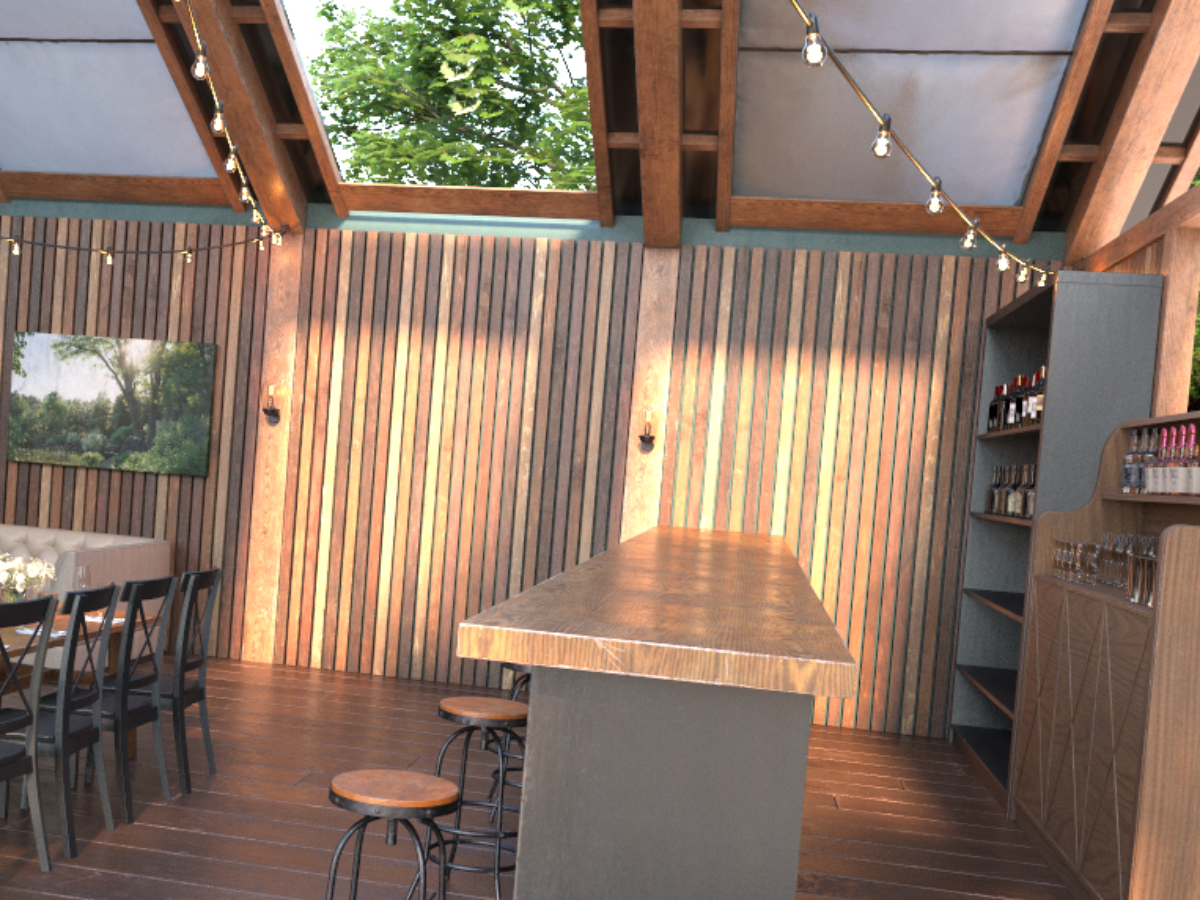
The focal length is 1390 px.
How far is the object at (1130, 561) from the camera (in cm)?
638.3
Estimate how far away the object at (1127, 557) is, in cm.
679.9
